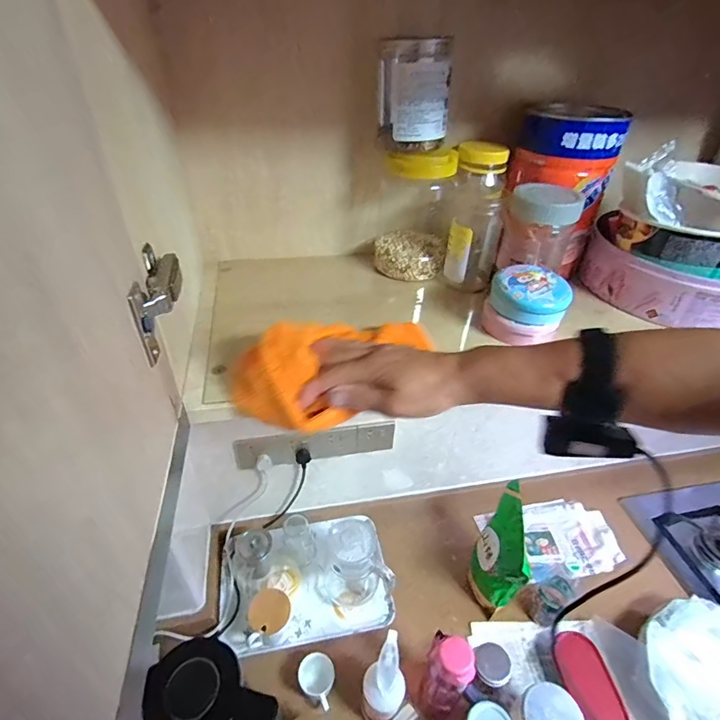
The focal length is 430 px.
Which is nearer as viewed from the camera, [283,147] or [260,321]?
[260,321]

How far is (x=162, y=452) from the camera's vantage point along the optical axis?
313 mm

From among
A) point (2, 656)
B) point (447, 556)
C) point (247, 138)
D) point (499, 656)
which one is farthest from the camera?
point (447, 556)

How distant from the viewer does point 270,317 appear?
0.505m

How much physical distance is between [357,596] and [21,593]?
0.966 metres

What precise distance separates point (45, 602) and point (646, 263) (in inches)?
24.45

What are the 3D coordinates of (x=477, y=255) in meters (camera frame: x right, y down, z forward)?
(0.167, -0.149, 0.616)

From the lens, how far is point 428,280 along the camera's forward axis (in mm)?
603

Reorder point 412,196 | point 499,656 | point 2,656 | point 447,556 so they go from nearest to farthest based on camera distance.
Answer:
point 2,656
point 412,196
point 499,656
point 447,556

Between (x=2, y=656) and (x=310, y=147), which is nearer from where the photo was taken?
(x=2, y=656)

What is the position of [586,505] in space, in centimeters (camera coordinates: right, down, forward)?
(63.2, 40.7, 121.2)

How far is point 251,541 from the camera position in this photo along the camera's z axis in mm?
939

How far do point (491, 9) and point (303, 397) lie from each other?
19.95 inches

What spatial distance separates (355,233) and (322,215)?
0.181 feet

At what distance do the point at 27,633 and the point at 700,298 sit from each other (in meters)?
0.638

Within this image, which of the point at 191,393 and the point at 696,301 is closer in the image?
the point at 191,393

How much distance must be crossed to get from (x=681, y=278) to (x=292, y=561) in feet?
3.174

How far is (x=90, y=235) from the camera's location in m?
0.227

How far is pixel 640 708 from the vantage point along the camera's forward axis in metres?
0.822

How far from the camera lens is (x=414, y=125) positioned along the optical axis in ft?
1.621

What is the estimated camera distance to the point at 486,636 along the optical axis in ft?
3.118

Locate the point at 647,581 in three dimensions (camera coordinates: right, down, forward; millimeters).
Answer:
(698, 538, 1060)

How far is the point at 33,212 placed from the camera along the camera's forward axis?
6.92 inches
